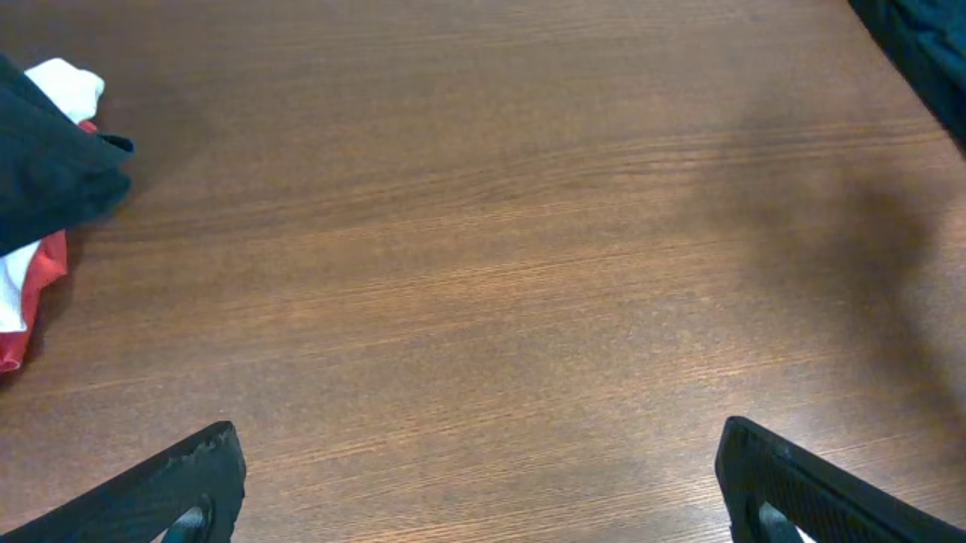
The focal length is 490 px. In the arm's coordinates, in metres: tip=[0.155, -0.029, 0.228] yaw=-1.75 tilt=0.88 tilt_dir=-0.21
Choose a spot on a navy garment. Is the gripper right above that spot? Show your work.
Navy garment: at (65, 186)
Going straight down, the gripper lands at: (463, 477)
Error right in the image ≈ -0.269 m
Error up in the image ≈ 0.171 m
Image right, in the arm's axes = (cos(yaw), sin(yaw)) = (cos(-1.75), sin(-1.75)) = (-0.178, -0.984)
Image up, in the arm's axes = (-sin(yaw), cos(yaw)) = (0.984, -0.178)
Move = error right × image right + error up × image up = -0.269 × (-0.178, -0.984) + 0.171 × (0.984, -0.178) = (0.216, 0.234) m
Target = tip + move = (0.155, -0.029) + (0.216, 0.234) = (0.371, 0.205) m
Length of the move = √(0.216² + 0.234²) = 0.318 m
Lined up (within 0.02 m)? 0.318 ≥ 0.02, so no
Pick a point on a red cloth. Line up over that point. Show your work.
Red cloth: at (49, 264)
Going straight down, the gripper lands at: (463, 477)
Error right in the image ≈ -0.295 m
Error up in the image ≈ 0.132 m
Image right, in the arm's axes = (cos(yaw), sin(yaw)) = (cos(-1.75), sin(-1.75)) = (-0.178, -0.984)
Image up, in the arm's axes = (-sin(yaw), cos(yaw)) = (0.984, -0.178)
Move = error right × image right + error up × image up = -0.295 × (-0.178, -0.984) + 0.132 × (0.984, -0.178) = (0.182, 0.267) m
Target = tip + move = (0.155, -0.029) + (0.182, 0.267) = (0.337, 0.238) m
Length of the move = √(0.182² + 0.267²) = 0.323 m
Already lined up (within 0.02 m)? 0.323 ≥ 0.02, so no
